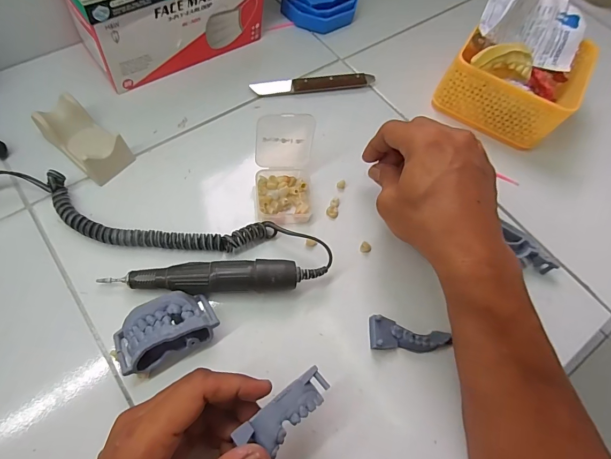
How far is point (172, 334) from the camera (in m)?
0.272
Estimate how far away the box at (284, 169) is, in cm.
34.2
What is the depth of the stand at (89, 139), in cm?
36.0
